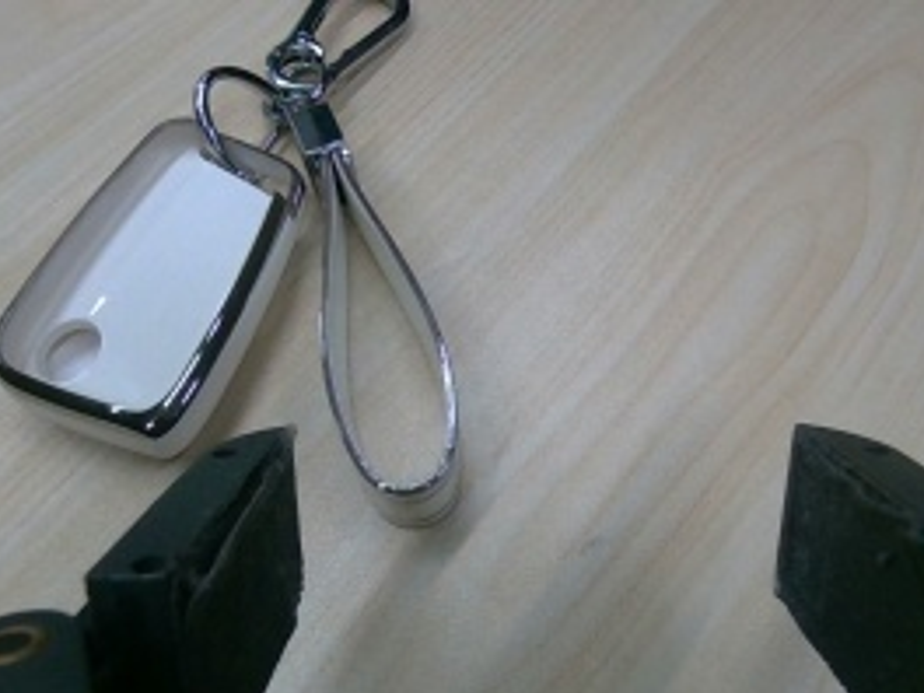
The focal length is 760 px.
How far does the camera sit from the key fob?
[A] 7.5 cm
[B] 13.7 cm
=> [B]
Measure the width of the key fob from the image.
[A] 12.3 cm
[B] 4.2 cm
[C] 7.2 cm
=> [B]
